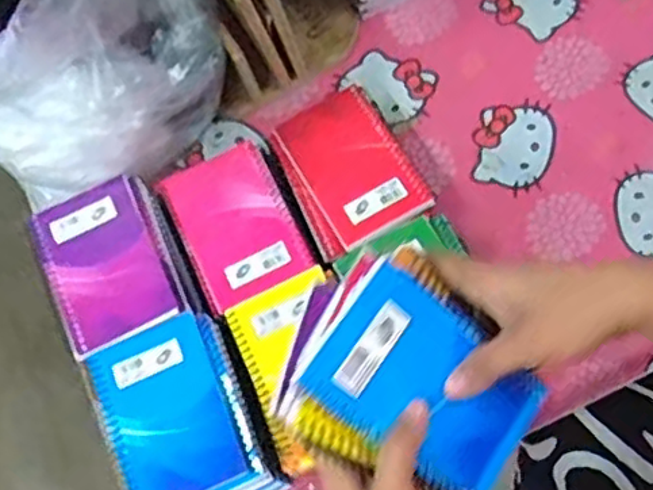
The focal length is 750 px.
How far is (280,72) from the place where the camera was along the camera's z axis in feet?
2.292

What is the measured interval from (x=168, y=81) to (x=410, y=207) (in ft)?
0.686

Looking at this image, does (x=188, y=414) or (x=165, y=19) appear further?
(x=165, y=19)

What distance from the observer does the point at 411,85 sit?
70.0 centimetres

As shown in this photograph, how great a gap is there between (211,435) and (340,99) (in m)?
0.307

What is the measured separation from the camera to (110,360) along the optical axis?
596mm

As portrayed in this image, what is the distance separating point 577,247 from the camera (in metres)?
0.605

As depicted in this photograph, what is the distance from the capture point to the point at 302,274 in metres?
0.605

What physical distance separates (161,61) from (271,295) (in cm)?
19.8

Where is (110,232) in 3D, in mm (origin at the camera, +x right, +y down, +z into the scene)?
(-162, -7, 640)

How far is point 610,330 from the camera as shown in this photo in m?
0.395

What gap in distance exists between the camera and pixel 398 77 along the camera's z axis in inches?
27.76

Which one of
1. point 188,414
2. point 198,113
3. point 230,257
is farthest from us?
point 198,113

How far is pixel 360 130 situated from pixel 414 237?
116 mm

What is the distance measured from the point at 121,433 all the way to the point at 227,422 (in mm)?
76

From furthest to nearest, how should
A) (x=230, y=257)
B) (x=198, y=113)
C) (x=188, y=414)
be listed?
(x=198, y=113) → (x=230, y=257) → (x=188, y=414)

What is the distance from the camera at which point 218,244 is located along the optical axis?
2.081ft

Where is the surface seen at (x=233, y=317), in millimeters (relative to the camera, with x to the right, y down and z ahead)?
(-67, 57, 600)

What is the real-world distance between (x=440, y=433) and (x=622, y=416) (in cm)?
25.3

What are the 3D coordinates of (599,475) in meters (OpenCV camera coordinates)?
(0.226, 0.191, 0.582)

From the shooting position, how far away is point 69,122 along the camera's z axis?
0.603 m

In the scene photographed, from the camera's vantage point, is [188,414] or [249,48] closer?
[188,414]

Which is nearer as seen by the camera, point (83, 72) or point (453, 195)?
point (83, 72)
